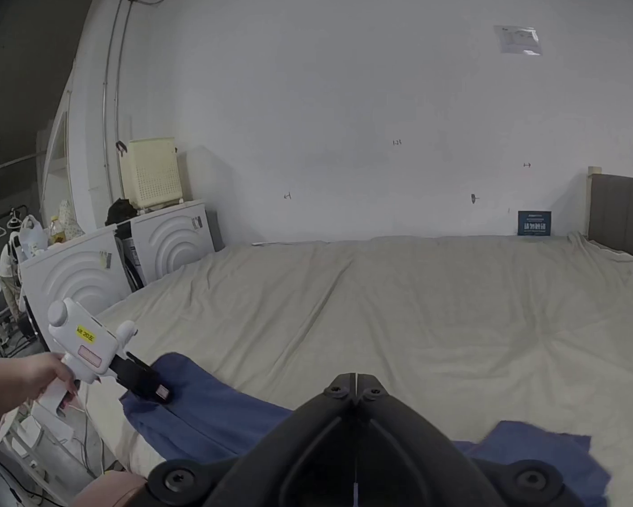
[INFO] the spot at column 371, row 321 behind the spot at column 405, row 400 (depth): 8.5 in
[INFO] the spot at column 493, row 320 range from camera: 17.0 in
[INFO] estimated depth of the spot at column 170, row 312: 29.7 in
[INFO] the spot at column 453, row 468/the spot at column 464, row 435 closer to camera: the spot at column 453, row 468
